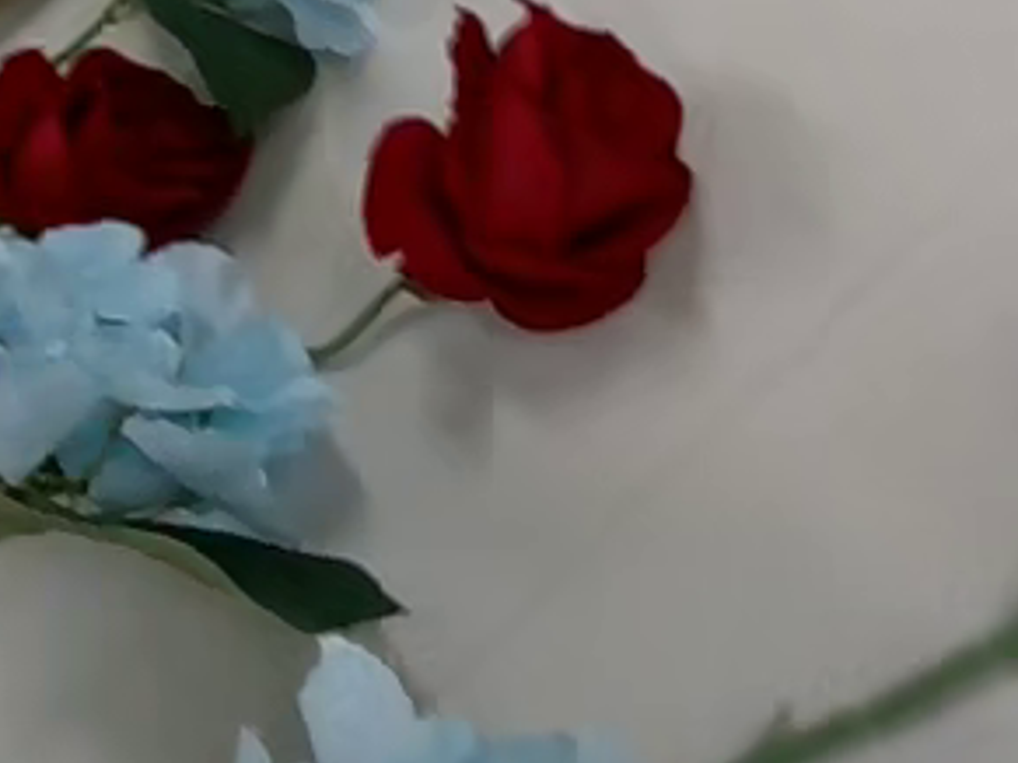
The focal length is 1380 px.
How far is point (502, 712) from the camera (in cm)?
33.2
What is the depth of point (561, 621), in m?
0.34
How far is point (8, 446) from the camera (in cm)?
33.0
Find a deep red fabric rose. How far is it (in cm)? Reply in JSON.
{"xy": [550, 176], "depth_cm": 34.9}
